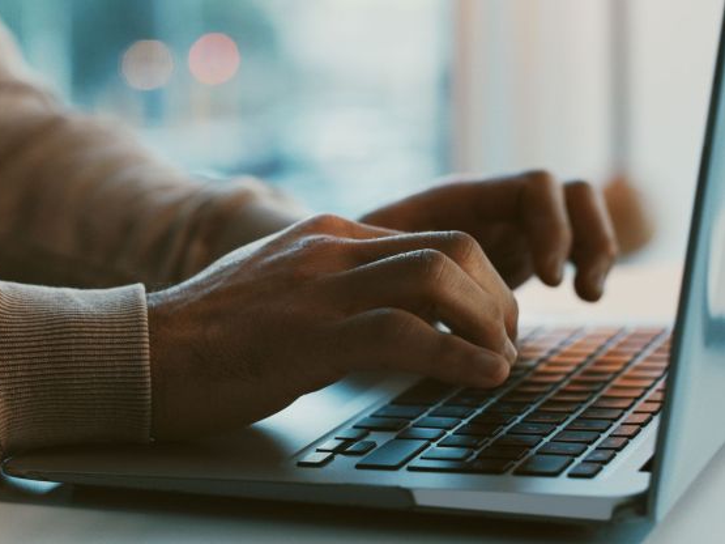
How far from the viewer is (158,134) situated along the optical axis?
14.9ft

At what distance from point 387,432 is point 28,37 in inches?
168

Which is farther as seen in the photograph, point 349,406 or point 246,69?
point 246,69

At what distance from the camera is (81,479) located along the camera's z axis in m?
0.50

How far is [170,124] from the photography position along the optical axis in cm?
455

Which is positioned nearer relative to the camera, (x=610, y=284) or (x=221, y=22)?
(x=610, y=284)

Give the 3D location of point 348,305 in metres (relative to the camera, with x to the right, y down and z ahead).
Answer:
(-0.01, 0.01, 0.52)

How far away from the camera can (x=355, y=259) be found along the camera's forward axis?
56 cm

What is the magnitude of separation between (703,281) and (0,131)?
75cm

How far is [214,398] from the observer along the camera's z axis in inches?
20.4

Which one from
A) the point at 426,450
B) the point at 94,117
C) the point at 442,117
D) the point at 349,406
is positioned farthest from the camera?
the point at 442,117

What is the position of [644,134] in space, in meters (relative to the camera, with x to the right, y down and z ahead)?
(0.64, -0.31, 2.69)

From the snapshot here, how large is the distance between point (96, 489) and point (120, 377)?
2.0 inches

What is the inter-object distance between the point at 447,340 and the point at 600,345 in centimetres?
27

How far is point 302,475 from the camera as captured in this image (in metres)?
0.47

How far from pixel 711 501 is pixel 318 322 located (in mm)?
181

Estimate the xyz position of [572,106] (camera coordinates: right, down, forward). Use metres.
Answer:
(0.49, -0.39, 2.77)

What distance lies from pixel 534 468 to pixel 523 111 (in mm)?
2343

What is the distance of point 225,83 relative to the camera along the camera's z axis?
15.4 ft

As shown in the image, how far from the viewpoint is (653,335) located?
2.57 feet

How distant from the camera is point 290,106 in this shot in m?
4.81

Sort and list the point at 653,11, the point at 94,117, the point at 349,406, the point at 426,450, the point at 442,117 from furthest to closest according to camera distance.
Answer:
the point at 442,117, the point at 653,11, the point at 94,117, the point at 349,406, the point at 426,450

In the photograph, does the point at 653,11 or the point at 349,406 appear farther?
the point at 653,11
